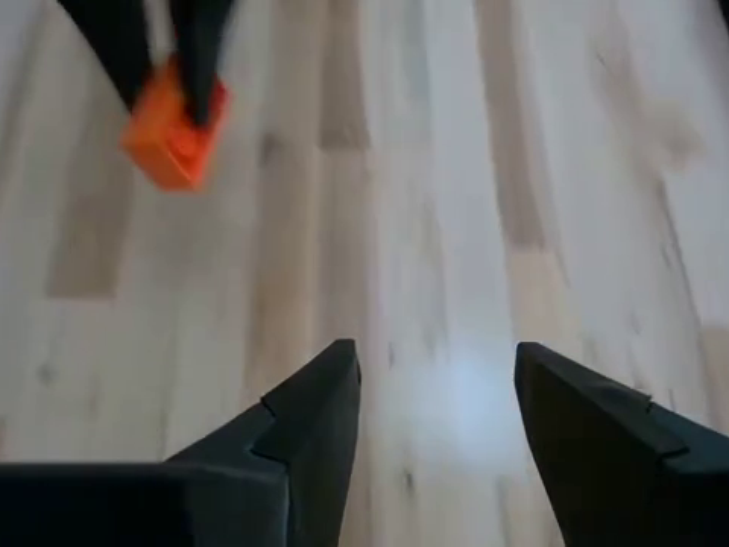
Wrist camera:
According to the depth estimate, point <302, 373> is 8.8 cm from the camera.
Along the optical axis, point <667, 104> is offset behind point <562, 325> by 6.3 cm.
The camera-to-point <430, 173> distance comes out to 36.4 cm.
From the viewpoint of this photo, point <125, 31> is 22.6 cm away.
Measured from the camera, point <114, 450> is 29.8 cm away.
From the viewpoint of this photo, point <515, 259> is 34.0 cm away.
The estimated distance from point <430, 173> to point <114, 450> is 27.4 cm.
